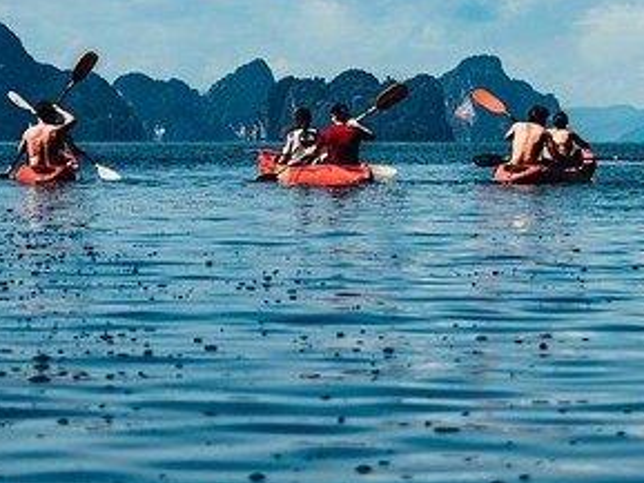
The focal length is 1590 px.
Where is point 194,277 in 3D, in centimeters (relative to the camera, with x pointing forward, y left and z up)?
(3066, 245, -69)

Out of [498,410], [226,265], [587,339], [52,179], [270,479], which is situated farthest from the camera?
[52,179]

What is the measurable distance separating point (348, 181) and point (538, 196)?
26.1 ft

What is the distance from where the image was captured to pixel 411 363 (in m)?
19.7

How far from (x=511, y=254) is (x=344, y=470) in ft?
79.0

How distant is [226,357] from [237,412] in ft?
13.0

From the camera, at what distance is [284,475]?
13165 millimetres

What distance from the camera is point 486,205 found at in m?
60.5

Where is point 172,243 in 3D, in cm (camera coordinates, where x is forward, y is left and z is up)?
(3973, 373, -6)

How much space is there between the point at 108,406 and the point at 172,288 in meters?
12.2

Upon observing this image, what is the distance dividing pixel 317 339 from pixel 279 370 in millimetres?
2928

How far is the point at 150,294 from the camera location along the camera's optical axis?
2738 cm

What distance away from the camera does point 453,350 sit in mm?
20985

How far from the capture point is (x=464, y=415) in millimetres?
16193

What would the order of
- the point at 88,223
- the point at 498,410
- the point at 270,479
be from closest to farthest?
the point at 270,479
the point at 498,410
the point at 88,223

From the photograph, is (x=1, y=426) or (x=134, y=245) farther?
(x=134, y=245)

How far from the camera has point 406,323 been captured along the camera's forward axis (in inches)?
936

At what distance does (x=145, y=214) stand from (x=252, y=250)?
1625cm

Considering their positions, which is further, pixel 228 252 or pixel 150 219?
pixel 150 219

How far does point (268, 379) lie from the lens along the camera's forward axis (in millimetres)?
18226

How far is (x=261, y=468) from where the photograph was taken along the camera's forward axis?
13406 mm

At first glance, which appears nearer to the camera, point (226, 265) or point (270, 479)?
point (270, 479)

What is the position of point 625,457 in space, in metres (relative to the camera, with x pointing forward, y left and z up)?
(14.21, -2.61, -1.86)
